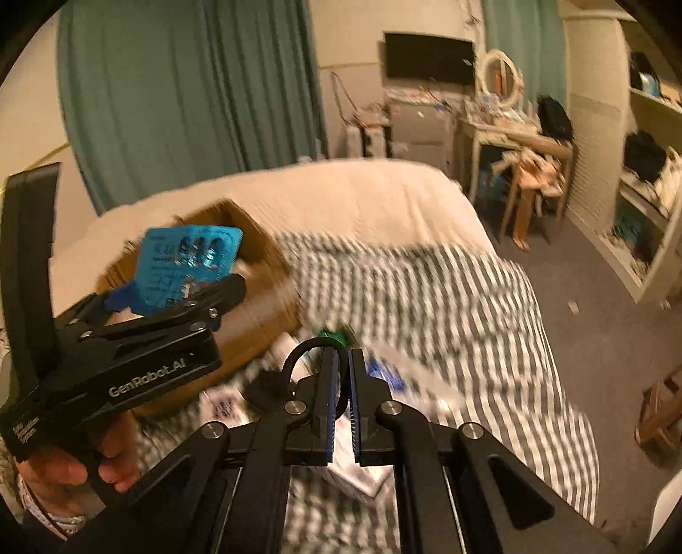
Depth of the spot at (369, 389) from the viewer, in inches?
3 inches.
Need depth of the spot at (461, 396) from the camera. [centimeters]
27 centimeters.
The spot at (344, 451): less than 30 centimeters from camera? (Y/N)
Y.
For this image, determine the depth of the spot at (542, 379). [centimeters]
25 centimeters.
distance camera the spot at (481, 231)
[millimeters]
470 millimeters.
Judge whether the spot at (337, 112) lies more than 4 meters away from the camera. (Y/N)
N.
